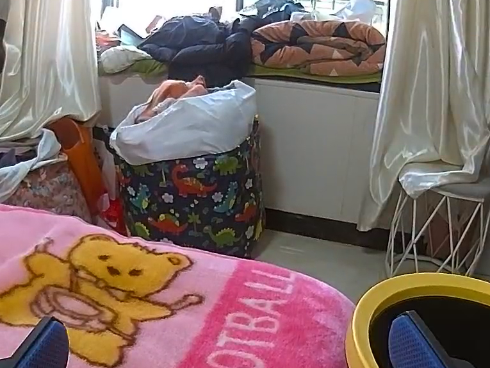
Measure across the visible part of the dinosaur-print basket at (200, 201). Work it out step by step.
True size ≈ 50.7 cm
Edges: (119, 193), (261, 187)
Size in the image = √((261 − 119)² + (193 − 187)²) = 142 px
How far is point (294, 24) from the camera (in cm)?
142.4
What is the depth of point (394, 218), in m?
1.32
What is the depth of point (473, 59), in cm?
100.0
